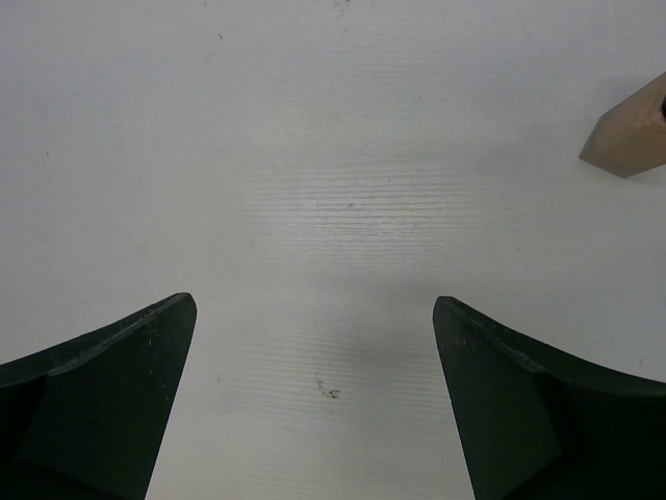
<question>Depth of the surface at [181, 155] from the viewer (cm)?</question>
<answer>29.8 cm</answer>
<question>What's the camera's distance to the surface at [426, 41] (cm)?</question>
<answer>27.1 cm</answer>
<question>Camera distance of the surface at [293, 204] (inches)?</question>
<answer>11.2 in</answer>
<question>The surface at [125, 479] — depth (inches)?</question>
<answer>4.0 in</answer>
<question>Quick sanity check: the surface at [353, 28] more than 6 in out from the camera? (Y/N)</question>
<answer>Y</answer>
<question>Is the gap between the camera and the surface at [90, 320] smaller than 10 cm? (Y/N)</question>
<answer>N</answer>
